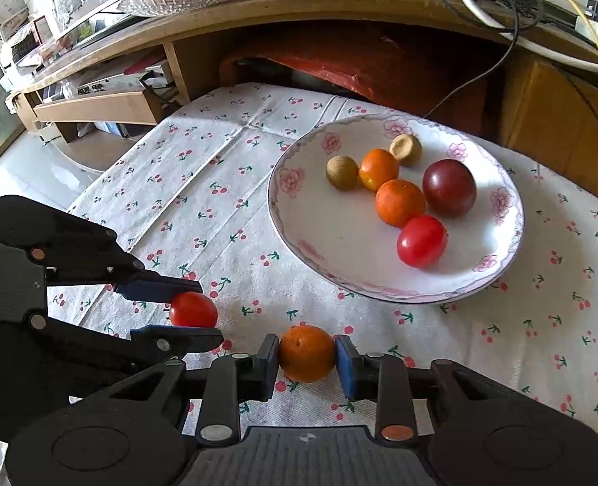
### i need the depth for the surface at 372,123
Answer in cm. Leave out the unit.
26

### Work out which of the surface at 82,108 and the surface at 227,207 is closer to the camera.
surface at 227,207

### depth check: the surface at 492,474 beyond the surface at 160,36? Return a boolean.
false

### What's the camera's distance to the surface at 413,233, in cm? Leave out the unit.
18

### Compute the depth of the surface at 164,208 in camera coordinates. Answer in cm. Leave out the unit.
26

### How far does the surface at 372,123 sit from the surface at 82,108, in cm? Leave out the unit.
54

